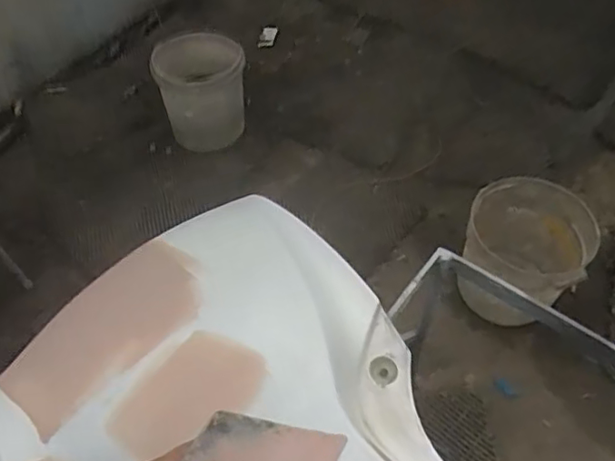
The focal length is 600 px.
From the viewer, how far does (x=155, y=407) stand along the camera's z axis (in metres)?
0.498

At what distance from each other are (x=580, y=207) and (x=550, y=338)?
366 mm

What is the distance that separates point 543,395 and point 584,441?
5.50 inches

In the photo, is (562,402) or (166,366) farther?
(562,402)

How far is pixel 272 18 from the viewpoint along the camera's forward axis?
225.4 cm

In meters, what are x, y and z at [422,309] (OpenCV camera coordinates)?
(0.135, 0.093, 0.698)

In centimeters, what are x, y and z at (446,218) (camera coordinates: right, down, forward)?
(44.3, -3.9, 190.6)

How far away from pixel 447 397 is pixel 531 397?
0.728 feet

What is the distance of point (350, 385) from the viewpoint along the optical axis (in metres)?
0.538

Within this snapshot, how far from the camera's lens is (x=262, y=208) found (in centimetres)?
70.7

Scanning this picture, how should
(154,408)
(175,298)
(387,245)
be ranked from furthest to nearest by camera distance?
(387,245)
(175,298)
(154,408)

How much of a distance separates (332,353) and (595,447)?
1.245 metres

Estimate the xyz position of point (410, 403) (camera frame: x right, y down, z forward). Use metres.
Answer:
(0.091, 0.154, 0.532)

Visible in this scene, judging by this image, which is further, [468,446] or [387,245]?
[387,245]

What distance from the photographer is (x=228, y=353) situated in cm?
49.4

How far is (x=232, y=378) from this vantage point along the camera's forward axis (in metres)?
0.490

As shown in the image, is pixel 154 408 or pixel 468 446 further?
pixel 468 446

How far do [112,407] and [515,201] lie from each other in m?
1.382

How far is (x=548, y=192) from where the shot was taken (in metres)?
1.625

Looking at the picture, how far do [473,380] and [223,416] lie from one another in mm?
1289

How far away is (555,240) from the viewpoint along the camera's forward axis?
1.709 m

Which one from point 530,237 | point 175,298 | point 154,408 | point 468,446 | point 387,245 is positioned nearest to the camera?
point 154,408

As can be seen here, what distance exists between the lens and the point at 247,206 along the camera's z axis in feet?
2.402
